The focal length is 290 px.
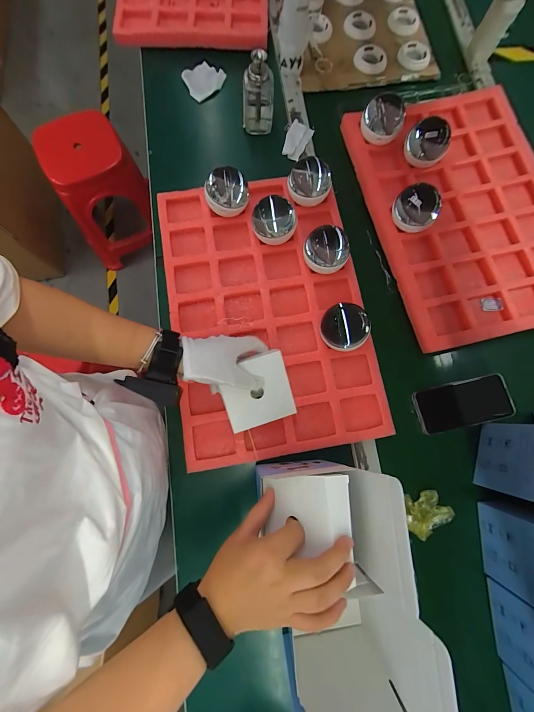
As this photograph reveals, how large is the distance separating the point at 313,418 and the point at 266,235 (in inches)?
12.45

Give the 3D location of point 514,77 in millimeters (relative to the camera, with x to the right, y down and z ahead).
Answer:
(685, -772, 815)

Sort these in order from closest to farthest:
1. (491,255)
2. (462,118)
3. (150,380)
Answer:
(150,380)
(491,255)
(462,118)

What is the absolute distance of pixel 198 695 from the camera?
0.418m

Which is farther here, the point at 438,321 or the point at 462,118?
the point at 462,118

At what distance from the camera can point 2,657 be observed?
15.5cm

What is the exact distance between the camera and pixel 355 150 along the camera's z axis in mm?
597

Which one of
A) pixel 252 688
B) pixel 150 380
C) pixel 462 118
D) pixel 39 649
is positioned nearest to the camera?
pixel 39 649

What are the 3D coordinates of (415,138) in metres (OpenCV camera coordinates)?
(0.277, -0.405, 0.547)

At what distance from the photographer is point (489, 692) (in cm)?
43.6

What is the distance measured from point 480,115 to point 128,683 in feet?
3.394

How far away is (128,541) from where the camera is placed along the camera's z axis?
31.5 centimetres

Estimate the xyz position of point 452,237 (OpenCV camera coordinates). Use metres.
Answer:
(0.349, -0.223, 0.555)

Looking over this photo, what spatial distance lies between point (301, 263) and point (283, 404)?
0.260 metres

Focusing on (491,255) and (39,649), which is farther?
(491,255)

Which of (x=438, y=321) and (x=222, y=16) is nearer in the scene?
(x=438, y=321)

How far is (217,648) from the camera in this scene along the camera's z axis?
0.825ft

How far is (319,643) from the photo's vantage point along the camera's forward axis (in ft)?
1.280

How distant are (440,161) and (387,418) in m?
0.516

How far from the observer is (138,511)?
32.7 centimetres

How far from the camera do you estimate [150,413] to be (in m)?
0.444

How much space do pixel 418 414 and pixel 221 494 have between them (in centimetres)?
43.0

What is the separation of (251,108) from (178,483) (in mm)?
785
